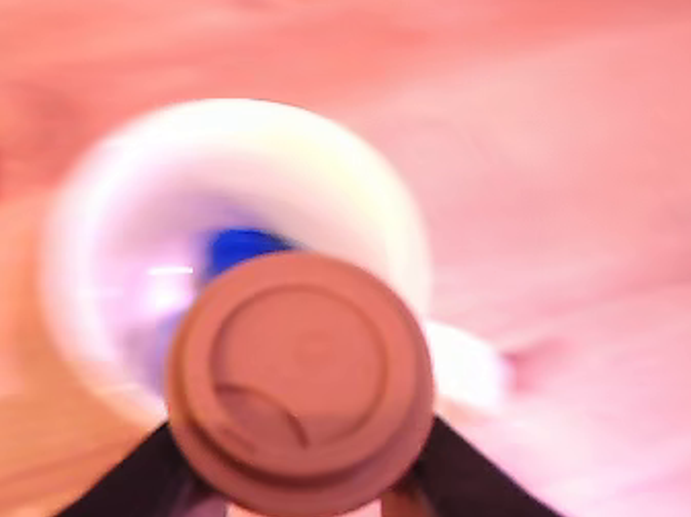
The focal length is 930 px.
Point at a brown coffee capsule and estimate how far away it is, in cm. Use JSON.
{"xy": [302, 392], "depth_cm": 9.3}
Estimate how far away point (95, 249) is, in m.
0.23
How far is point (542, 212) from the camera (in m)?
0.31
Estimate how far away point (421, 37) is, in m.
0.33
